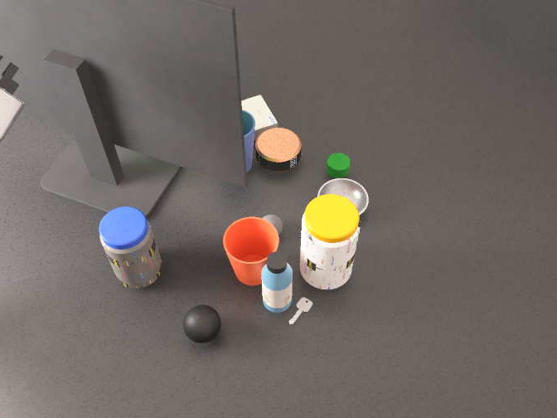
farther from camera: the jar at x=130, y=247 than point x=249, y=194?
No
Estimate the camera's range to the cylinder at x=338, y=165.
43.0 in
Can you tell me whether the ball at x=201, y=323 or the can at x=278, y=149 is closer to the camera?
The ball
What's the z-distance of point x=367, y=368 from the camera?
35.1 in
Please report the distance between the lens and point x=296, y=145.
43.5 in
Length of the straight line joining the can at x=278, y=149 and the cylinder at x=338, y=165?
4.5 in
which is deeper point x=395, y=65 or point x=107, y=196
Point x=395, y=65
